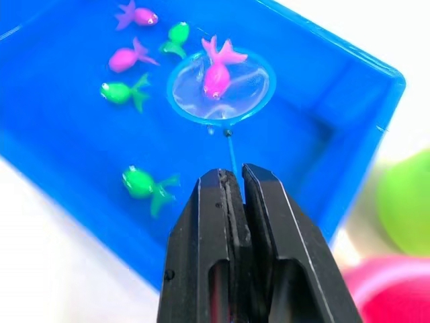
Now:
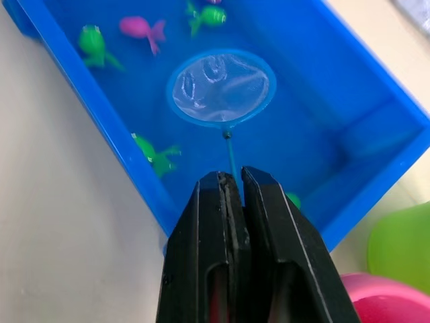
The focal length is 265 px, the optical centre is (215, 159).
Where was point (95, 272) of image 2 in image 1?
out of view
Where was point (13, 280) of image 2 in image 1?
out of view
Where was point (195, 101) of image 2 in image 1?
moved
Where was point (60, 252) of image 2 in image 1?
out of view
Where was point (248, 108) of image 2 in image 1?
moved
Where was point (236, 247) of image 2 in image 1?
on the gripper
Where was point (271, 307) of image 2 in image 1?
on the gripper
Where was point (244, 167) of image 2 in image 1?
on the gripper
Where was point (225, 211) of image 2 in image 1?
on the gripper
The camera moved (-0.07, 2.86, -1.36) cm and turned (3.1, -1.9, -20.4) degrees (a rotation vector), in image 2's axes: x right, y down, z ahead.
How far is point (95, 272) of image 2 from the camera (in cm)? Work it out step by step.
Same point in image 1: out of view, so can't triangulate
Depth ≈ 16.9 cm
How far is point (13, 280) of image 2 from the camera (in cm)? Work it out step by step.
Same point in image 1: out of view, so can't triangulate
Depth ≈ 15.7 cm
